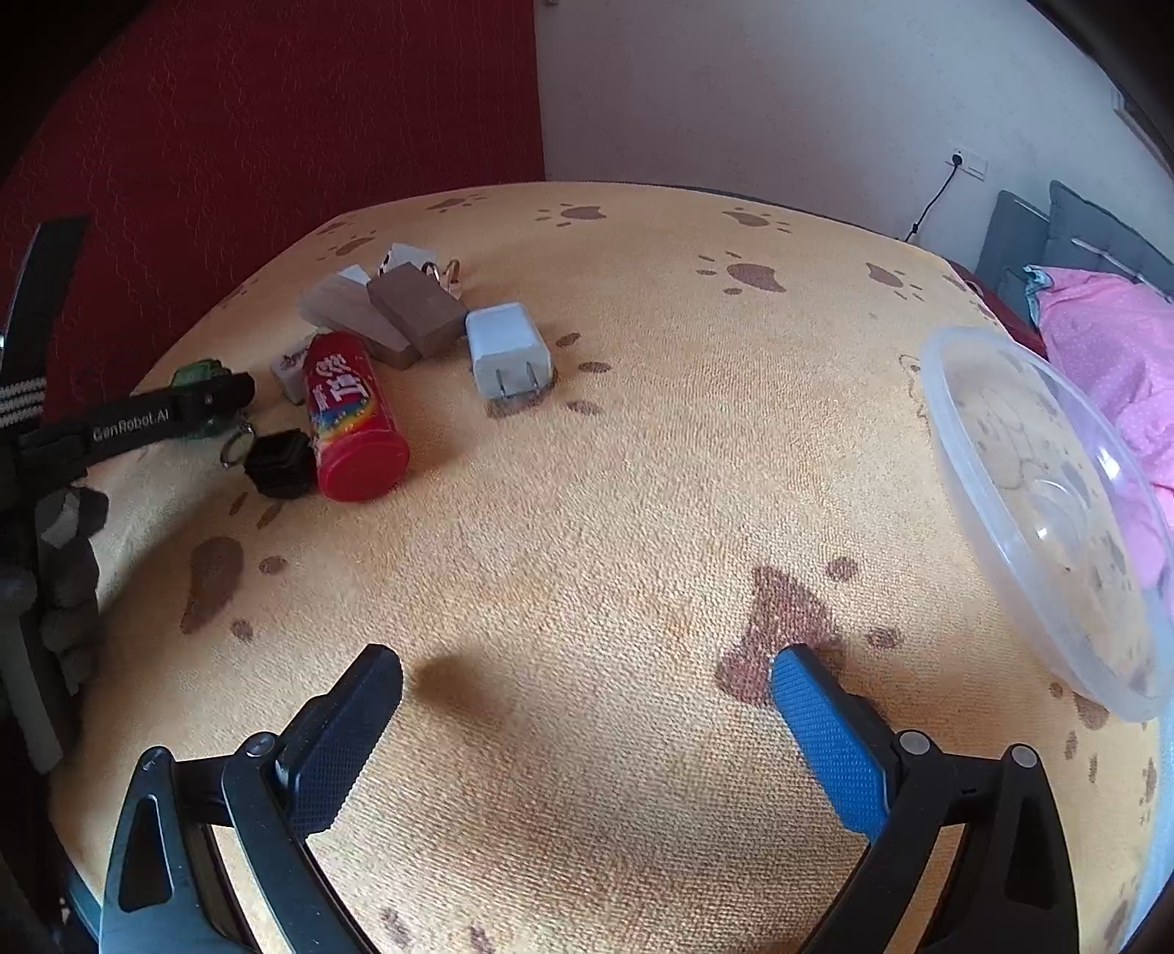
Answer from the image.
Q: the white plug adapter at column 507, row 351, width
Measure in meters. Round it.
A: 0.03 meters
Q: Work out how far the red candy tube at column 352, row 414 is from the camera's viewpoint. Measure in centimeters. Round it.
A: 14 centimeters
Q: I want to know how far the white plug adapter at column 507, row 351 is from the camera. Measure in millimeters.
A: 165 millimeters
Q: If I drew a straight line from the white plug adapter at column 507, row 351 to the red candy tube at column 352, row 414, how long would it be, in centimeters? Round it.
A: 6 centimeters
